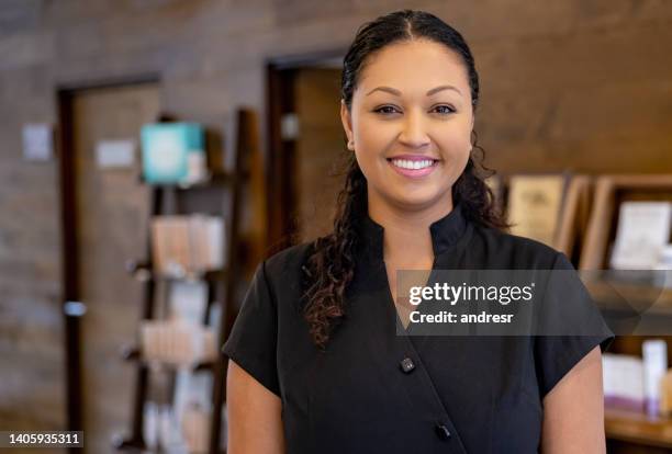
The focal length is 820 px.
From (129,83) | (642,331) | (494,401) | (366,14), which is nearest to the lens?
(494,401)

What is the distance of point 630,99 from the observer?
2.58m

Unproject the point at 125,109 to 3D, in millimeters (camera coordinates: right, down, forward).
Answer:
(-1112, -624, 4316)

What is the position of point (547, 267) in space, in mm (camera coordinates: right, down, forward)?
(286, 54, 1104)

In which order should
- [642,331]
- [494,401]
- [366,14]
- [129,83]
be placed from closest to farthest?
[494,401] < [642,331] < [366,14] < [129,83]

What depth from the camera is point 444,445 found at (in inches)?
42.1

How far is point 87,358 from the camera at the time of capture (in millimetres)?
4629

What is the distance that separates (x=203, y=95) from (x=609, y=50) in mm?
1961

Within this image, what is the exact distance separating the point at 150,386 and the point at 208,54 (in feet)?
5.66

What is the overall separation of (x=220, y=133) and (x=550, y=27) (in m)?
1.67

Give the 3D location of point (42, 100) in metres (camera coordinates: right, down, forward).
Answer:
(-1.68, -0.73, 4.67)

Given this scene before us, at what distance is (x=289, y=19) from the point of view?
3543 millimetres

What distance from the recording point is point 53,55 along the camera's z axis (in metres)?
4.57

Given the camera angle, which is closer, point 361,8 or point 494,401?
point 494,401

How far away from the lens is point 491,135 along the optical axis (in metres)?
2.95

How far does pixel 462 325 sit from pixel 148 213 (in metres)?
3.13

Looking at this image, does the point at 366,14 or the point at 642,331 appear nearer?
the point at 642,331

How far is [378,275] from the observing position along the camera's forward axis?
1.20 meters

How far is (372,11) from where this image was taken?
127 inches

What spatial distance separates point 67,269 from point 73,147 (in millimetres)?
686

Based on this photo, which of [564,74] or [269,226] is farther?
[269,226]

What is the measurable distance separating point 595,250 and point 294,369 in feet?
5.16

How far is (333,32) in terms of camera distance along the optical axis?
3.38 metres
